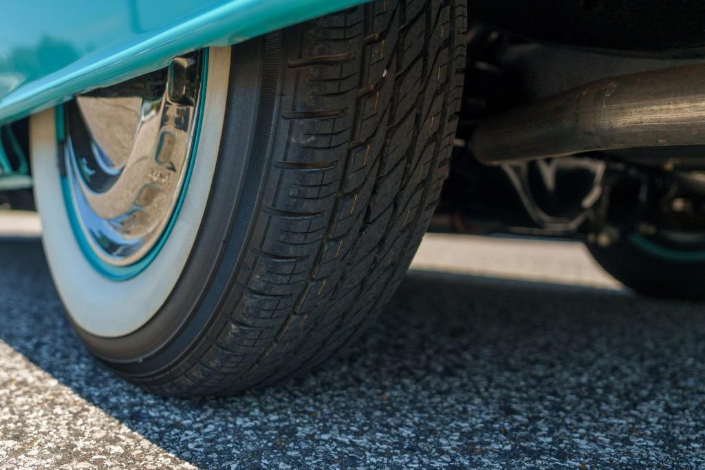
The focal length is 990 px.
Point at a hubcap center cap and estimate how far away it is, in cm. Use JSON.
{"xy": [131, 159], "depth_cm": 121.3}
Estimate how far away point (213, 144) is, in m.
1.05
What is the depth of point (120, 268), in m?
1.25
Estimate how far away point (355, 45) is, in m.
0.99
